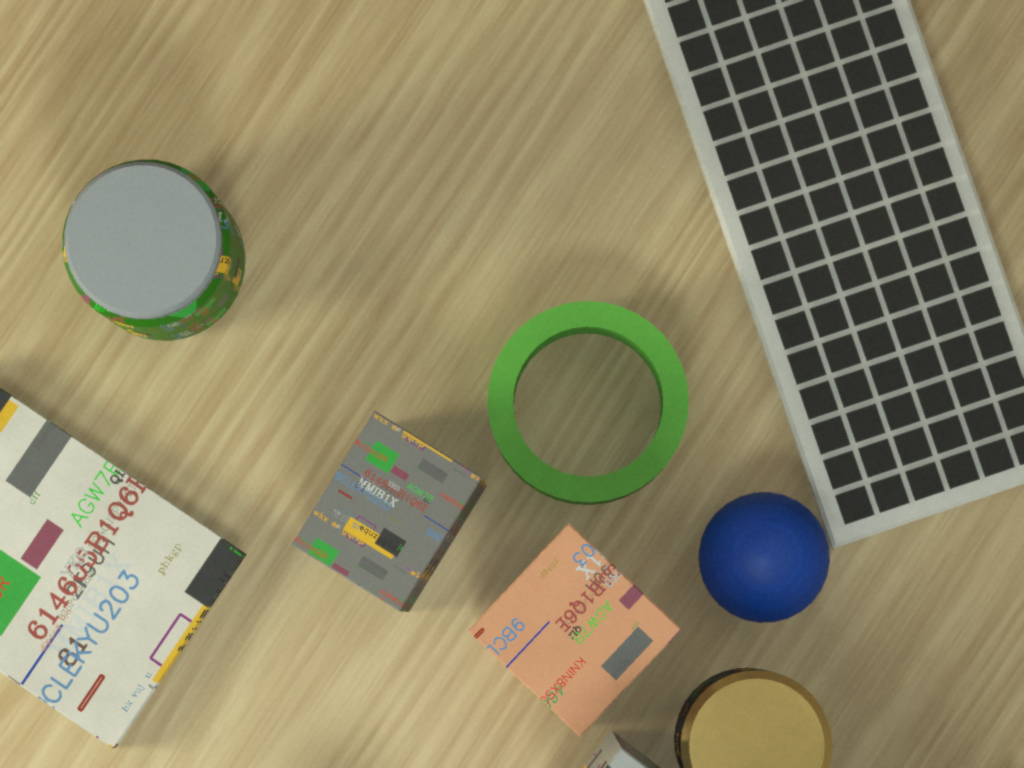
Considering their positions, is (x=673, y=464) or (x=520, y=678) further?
(x=673, y=464)

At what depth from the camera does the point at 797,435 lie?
2005 millimetres

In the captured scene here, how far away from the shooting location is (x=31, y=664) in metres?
1.998

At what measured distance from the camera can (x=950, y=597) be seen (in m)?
2.013

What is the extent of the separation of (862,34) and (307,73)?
0.289m

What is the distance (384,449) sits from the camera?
6.194ft

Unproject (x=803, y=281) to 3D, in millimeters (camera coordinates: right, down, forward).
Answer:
(150, -53, 2006)

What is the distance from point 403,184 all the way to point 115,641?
279mm

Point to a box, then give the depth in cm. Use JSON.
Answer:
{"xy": [574, 630], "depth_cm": 180.8}

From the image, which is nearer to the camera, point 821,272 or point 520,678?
point 520,678

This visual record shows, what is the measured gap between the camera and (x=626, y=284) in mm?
2024

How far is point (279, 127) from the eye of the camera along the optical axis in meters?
2.031

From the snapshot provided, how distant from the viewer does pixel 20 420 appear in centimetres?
200.6

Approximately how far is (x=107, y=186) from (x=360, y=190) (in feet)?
0.556

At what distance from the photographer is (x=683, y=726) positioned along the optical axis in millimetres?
1905

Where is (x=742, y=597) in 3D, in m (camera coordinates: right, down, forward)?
(0.116, 0.107, 1.957)

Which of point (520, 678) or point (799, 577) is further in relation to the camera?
point (799, 577)

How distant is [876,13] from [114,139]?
1.315 feet
